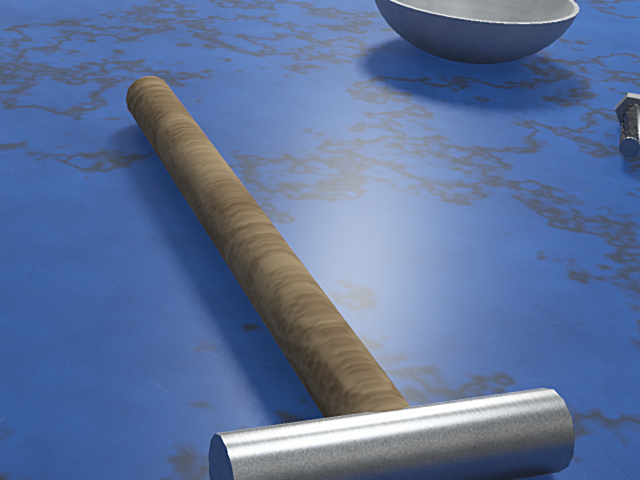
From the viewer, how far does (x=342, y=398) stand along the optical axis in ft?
1.201

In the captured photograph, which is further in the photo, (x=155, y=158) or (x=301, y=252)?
(x=155, y=158)

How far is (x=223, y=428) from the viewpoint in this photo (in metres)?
0.381

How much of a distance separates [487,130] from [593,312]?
21.1cm

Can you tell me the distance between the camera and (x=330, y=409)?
0.370 m

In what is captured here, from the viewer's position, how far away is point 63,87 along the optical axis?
2.185 feet

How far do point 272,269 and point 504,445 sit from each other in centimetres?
12.0

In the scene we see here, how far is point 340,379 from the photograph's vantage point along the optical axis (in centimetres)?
37.2

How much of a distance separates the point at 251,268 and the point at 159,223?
0.088 metres

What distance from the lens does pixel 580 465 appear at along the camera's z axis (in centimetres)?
38.1

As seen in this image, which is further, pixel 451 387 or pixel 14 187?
pixel 14 187

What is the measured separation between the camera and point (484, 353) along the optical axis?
441mm

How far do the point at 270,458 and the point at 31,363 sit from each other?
117 mm

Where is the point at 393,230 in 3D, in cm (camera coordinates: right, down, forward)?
(3.4, -0.4, 53.3)

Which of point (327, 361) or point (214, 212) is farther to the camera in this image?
point (214, 212)

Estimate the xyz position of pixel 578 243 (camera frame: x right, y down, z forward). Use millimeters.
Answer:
(119, 2, 539)

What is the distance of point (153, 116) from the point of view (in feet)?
1.892
